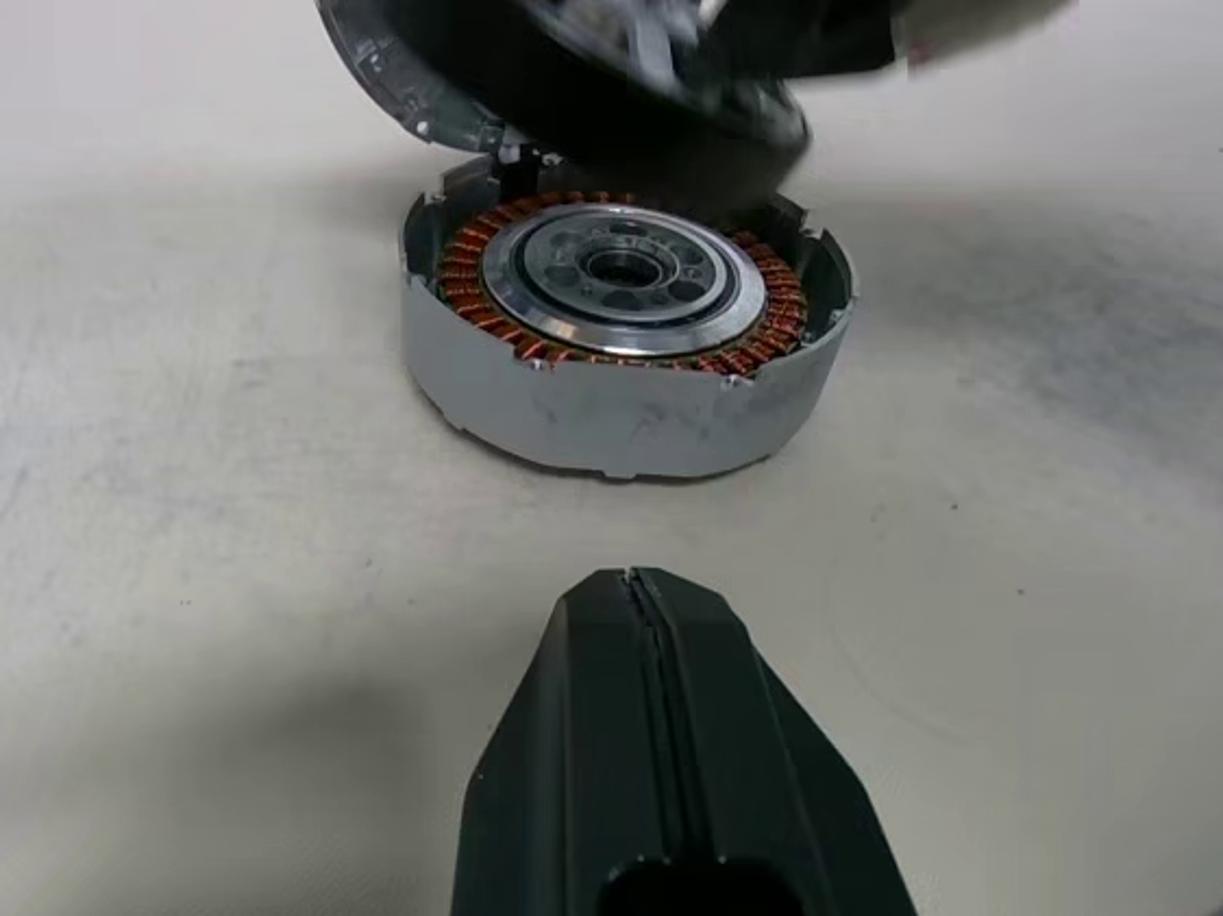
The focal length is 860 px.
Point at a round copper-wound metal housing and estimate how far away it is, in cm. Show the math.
Location: (623, 327)
Endpoints: (404, 285), (835, 362)
Apparent size = √((835 - 404)² + (362 - 285)²) = 438 px
True size ≈ 8.3 cm
Depth = focal length × true size / apparent size = 860 × 8.3 / 438 = 16.3 cm
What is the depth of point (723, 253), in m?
0.184
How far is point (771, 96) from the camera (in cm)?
15.3
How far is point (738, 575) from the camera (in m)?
0.152
